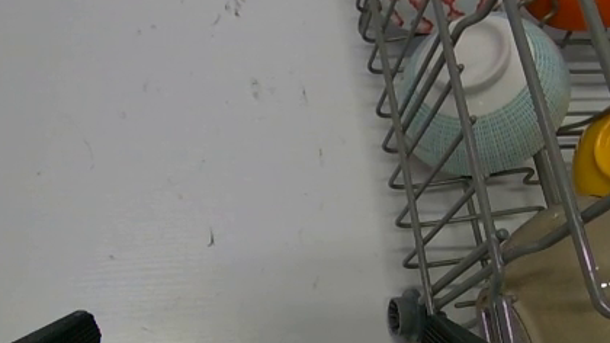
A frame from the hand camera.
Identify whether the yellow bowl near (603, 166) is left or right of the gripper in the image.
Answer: right
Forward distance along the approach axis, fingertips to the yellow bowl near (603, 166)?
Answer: approximately 7.3 inches
